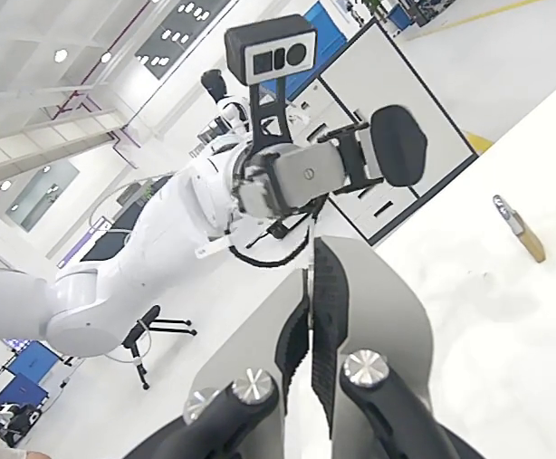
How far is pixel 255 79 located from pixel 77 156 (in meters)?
6.598

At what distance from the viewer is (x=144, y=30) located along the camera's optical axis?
6.295 metres

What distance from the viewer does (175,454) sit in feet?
0.228

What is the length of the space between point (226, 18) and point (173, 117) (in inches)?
61.78

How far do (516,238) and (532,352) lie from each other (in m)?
0.110

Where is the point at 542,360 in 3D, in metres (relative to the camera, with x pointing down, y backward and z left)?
(0.090, -0.284, -0.185)

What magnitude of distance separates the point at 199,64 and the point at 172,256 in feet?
20.522

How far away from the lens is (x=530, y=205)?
0.425 meters

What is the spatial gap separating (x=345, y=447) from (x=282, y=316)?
0.033 metres

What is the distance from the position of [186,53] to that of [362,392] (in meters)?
6.837

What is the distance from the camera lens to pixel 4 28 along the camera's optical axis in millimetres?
4798

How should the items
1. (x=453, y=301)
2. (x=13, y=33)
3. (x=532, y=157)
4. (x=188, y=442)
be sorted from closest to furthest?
(x=188, y=442)
(x=453, y=301)
(x=532, y=157)
(x=13, y=33)

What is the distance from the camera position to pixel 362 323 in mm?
92

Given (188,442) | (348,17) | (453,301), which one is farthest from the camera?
(348,17)

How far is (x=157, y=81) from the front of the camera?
637.0cm

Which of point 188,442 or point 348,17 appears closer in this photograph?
point 188,442

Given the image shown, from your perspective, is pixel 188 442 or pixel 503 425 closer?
pixel 188 442

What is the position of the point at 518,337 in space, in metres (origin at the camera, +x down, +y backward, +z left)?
(0.081, -0.316, -0.184)

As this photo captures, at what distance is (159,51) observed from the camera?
6.346m

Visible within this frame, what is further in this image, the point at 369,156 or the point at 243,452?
the point at 369,156

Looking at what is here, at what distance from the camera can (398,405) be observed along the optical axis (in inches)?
2.98

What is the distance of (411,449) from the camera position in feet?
0.224

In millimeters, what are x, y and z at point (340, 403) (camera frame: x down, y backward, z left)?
(35, -83, -13)
